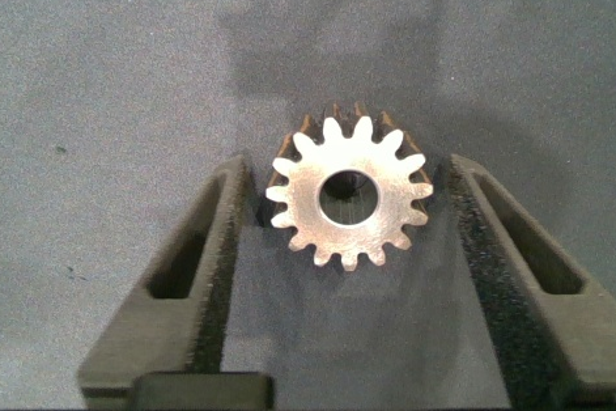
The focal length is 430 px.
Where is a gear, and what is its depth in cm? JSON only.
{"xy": [343, 155], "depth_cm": 10.4}
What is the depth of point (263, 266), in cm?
14.4
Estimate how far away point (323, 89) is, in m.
0.123
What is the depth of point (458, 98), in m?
0.121
